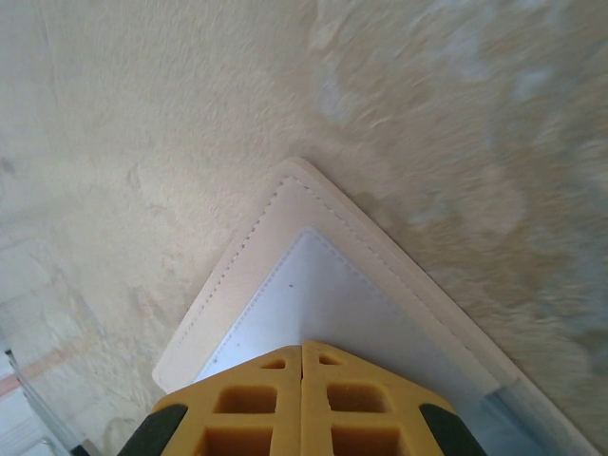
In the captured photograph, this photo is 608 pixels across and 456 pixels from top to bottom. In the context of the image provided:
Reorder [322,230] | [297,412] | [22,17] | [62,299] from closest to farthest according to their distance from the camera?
[297,412] → [322,230] → [22,17] → [62,299]

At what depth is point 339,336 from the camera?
88 millimetres

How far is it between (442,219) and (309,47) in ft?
0.130

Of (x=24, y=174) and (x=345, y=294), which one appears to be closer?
(x=345, y=294)

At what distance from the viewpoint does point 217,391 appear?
6.8 cm

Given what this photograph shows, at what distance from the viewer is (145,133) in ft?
0.367

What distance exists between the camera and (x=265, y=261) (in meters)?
0.096

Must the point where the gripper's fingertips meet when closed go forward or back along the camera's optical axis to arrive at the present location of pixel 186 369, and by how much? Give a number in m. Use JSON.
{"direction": "forward", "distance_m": 0.043}

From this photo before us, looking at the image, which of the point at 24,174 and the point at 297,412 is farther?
the point at 24,174

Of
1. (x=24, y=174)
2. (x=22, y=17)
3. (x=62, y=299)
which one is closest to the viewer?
(x=22, y=17)

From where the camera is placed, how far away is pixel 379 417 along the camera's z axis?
0.060 m

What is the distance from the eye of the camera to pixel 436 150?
6.1 centimetres

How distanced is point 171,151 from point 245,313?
2.00 inches

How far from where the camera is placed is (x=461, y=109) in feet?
0.186

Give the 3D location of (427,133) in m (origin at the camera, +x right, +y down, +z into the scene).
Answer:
(0.021, -0.015, 0.061)

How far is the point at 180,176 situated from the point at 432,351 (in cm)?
8.1

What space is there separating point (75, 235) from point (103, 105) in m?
0.085

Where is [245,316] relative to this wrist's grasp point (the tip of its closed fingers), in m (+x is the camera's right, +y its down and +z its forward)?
(-0.017, -0.008, 0.013)

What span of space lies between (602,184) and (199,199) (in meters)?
0.090

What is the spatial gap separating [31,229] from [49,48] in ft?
0.447

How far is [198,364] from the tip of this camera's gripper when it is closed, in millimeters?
54

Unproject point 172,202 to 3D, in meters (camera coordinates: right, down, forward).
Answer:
(-0.040, -0.007, 0.116)

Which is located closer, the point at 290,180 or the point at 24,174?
the point at 290,180

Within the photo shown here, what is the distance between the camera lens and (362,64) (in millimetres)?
64

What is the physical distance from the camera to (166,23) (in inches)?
3.54

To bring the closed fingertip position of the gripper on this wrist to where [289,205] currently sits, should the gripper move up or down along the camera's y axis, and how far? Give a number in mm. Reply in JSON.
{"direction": "up", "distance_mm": 38}

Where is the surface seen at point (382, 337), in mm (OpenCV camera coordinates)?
(17, 24, 81)
